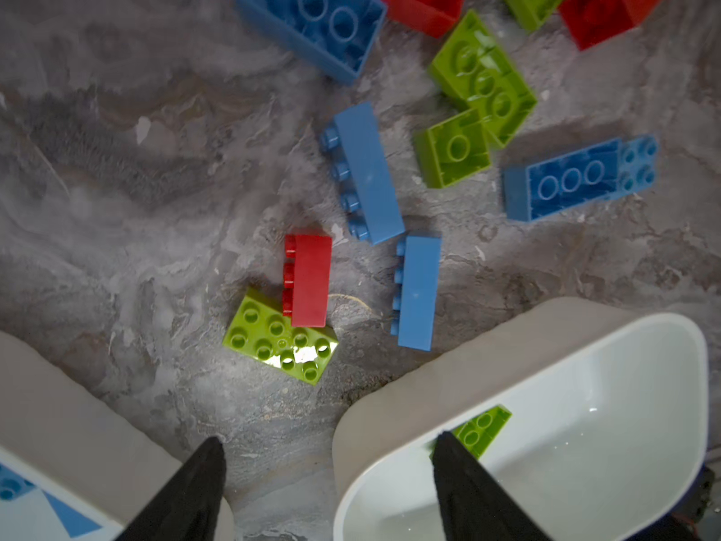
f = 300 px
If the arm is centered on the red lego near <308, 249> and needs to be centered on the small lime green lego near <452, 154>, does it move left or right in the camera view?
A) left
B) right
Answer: B
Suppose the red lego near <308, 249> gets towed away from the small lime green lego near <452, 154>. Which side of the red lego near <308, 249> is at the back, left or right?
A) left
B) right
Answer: B
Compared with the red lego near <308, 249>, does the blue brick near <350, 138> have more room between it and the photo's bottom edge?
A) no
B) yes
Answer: B
